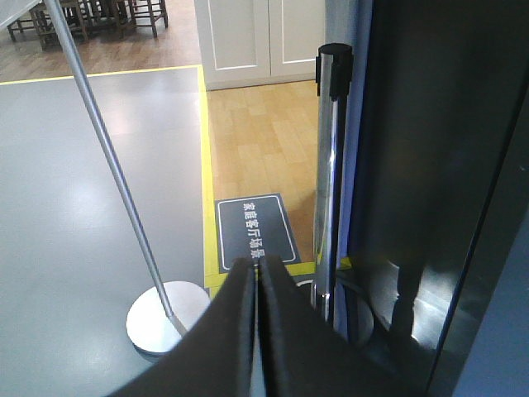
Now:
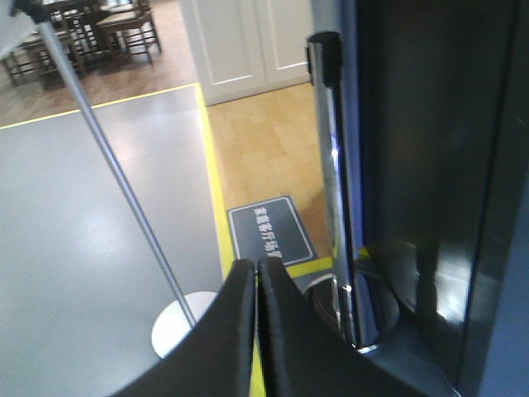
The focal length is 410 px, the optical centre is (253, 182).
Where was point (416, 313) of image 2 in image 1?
[390, 331]
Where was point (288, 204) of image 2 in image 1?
[278, 203]
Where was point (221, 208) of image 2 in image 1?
[211, 197]
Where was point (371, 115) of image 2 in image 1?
[373, 130]
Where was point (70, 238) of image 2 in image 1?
[53, 209]
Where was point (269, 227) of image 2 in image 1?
[255, 224]
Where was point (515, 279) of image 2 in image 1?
[494, 320]
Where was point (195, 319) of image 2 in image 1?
[172, 309]
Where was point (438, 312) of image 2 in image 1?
[413, 336]
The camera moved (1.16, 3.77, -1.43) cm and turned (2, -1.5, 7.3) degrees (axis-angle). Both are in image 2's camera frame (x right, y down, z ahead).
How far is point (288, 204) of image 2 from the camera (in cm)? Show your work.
In image 1: (278, 203)
Lens distortion: small
With the camera's turn undone = (278, 203) rotated by (-2, 1.5, -7.3) degrees = (292, 213)
Disparity in y = 213 − 204 = 9 px, too small to triangulate
Depth by eye ≈ 178.4 cm
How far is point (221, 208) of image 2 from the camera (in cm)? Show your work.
In image 1: (211, 197)
Lens distortion: small
With the camera's turn undone = (211, 197) rotated by (-2, 1.5, -7.3) degrees = (225, 216)
Disparity in y = 216 − 208 = 8 px, too small to triangulate
Depth by eye ≈ 185.3 cm
